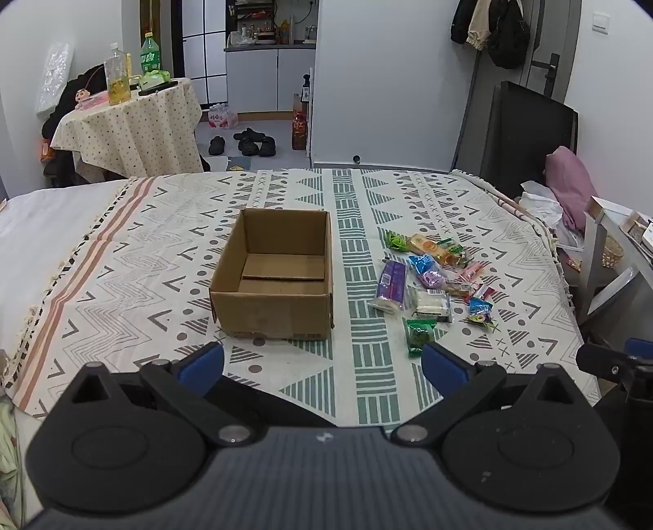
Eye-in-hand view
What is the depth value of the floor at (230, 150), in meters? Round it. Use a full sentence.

The estimated depth of the floor at (230, 150) from the camera is 1.98 meters.

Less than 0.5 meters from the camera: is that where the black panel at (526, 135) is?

nope

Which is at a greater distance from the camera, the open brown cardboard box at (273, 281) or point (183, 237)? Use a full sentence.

Of the open brown cardboard box at (273, 281) and point (183, 237), the more distant from the viewpoint is point (183, 237).

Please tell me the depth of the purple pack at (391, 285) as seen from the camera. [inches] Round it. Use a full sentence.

The range from the camera to the purple pack at (391, 285) is 18 inches.

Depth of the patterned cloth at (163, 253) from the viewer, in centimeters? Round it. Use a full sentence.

The patterned cloth at (163, 253) is at a depth of 54 centimeters.

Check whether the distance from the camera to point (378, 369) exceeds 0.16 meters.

yep

